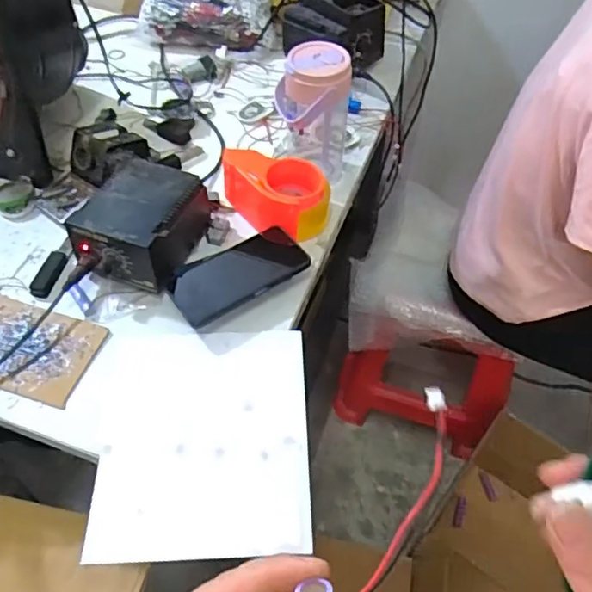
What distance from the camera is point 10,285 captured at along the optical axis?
2.296 ft

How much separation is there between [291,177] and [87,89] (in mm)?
452

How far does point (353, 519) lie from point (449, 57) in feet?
3.873

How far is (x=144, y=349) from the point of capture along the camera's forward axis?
63.9 cm

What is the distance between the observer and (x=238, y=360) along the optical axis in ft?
2.070

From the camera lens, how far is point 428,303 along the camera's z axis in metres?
1.072

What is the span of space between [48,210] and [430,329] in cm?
69.0

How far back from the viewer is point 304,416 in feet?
1.944

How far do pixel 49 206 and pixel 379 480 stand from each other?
40.36 inches

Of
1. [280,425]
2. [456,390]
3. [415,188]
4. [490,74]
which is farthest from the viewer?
[456,390]

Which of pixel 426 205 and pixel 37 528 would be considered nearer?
pixel 37 528

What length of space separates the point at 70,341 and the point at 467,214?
670 mm

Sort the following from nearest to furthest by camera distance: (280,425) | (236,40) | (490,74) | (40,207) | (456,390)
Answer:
1. (280,425)
2. (40,207)
3. (236,40)
4. (490,74)
5. (456,390)

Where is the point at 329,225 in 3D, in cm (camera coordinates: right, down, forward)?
(4.6, -9.8, 76.7)

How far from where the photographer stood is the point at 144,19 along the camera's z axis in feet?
3.284

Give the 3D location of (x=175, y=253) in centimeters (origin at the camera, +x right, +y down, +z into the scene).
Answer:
(-14.9, -5.2, 68.7)

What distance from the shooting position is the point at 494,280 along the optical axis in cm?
88.1

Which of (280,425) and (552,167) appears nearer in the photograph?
(280,425)

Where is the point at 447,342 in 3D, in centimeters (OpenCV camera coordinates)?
(28.8, 8.8, 106.3)

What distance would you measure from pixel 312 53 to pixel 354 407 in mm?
939

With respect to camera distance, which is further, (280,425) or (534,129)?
(534,129)

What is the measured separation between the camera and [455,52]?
1.438 m

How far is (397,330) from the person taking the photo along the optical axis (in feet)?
3.635
